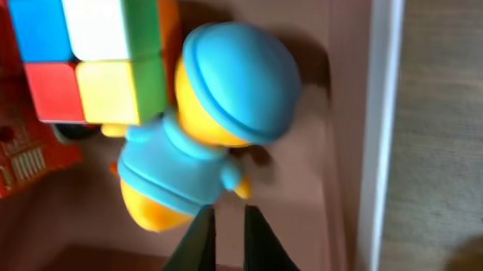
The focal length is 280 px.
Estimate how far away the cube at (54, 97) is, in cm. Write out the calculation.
Real span ≈ 2.3 cm
Endpoints: (49, 62), (59, 122)
Apparent span = √((59 − 49)² + (122 − 62)²) = 61 px
Distance = focal length × real span / apparent span = 280 × 2.3 / 61 = 10.6 cm
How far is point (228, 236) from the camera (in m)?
0.175
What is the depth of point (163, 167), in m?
0.108
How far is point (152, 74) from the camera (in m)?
0.106
